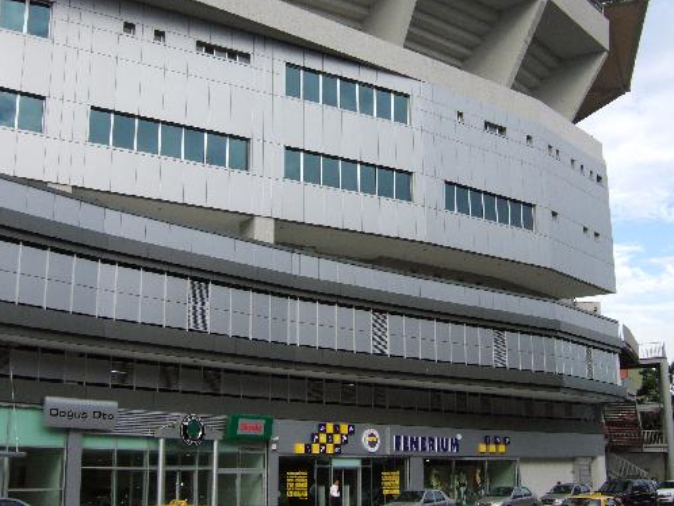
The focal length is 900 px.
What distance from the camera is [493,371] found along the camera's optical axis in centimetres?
4642

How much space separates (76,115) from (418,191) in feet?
56.4

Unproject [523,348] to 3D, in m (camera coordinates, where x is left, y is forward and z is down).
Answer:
(-10.12, 48.80, 5.19)

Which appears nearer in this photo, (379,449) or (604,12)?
(379,449)

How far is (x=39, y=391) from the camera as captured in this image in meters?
30.2

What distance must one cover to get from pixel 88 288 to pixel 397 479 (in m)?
19.1

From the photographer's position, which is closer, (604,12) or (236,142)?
(236,142)

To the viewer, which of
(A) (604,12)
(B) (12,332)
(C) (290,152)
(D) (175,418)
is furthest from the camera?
(A) (604,12)

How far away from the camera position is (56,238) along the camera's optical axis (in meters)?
30.7

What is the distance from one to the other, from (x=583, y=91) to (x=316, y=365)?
1135 inches

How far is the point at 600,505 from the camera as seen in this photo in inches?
994

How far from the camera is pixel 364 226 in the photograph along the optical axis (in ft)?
139

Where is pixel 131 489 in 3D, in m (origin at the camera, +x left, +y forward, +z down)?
(7.40, 32.61, 8.53)

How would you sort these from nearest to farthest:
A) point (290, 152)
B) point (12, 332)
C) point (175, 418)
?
point (12, 332)
point (175, 418)
point (290, 152)

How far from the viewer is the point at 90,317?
3119 cm

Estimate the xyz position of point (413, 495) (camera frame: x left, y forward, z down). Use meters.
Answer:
(-3.01, 35.39, 9.56)

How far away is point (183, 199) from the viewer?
122 ft

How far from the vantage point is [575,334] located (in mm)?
53094

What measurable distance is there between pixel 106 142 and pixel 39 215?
6.32m

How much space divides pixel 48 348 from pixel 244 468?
10.1m

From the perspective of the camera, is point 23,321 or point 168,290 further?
point 168,290

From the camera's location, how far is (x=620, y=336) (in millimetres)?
59726

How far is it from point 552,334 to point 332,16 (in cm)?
2166
